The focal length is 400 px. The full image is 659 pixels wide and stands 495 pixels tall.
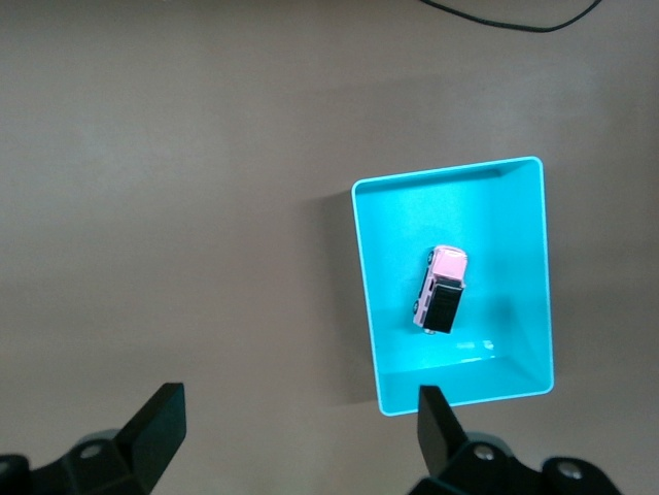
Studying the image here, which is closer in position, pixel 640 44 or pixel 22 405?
pixel 640 44

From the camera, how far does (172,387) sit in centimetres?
14.5

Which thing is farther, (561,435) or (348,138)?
(561,435)

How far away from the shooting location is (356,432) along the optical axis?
65.7cm

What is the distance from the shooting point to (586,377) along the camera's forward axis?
64.5 centimetres

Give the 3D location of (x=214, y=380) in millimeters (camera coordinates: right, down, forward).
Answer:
(-189, 210, 638)

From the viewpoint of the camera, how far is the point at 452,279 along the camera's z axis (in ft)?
1.88

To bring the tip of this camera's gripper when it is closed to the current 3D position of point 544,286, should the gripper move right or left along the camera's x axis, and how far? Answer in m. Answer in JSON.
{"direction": "right", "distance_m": 0.290}

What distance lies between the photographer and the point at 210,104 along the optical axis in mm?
569

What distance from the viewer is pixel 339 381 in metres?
0.64

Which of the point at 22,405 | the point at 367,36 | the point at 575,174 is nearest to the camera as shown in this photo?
the point at 367,36

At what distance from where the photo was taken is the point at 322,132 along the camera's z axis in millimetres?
577

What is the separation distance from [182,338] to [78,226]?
0.756ft

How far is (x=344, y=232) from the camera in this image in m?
0.60

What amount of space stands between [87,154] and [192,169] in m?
0.15

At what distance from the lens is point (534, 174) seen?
503mm

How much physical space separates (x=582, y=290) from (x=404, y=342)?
29.1 centimetres

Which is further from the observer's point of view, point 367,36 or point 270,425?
point 270,425

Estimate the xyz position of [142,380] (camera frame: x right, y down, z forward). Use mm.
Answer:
(-305, 210, 637)

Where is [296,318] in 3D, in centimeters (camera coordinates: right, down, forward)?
(-5.6, 10.7, 62.3)

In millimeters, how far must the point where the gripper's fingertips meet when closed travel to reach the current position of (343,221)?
448

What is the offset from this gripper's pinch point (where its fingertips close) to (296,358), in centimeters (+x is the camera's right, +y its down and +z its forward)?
(-4.6, 11.4, 47.0)

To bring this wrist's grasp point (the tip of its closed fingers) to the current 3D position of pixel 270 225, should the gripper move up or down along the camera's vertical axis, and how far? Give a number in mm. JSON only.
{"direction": "up", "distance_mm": 95}

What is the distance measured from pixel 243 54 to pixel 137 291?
0.39 meters

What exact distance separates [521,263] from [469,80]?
0.27 metres

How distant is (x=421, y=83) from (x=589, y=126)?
257mm

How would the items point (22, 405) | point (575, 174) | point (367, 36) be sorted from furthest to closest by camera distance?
point (22, 405) > point (575, 174) > point (367, 36)
